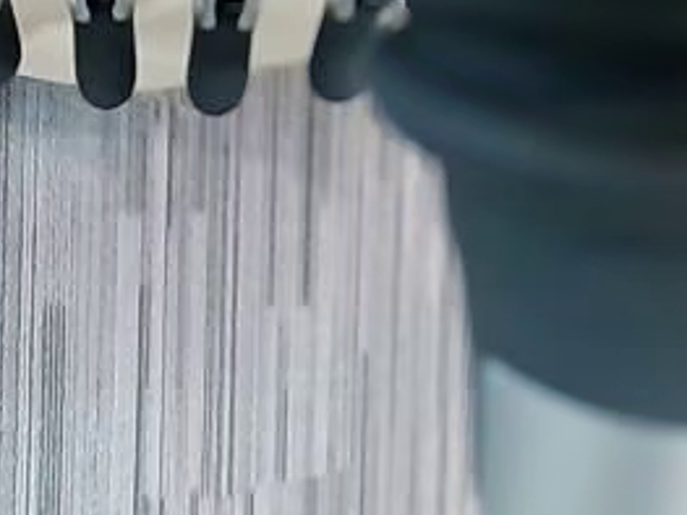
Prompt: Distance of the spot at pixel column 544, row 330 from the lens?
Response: 0.064 m.

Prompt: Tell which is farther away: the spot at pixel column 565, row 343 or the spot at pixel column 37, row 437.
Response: The spot at pixel column 37, row 437.

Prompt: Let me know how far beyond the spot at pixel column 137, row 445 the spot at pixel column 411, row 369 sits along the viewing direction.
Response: 0.409 m.

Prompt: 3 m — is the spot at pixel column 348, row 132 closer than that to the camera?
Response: Yes.

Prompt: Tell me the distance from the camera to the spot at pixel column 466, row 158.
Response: 0.063 m.

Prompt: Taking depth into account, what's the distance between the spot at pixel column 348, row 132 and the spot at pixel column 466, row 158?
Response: 1.079 m.

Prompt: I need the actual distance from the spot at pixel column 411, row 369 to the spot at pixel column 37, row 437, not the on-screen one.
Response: 0.643 m.

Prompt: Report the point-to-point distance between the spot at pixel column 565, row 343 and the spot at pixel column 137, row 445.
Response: 0.859 m.

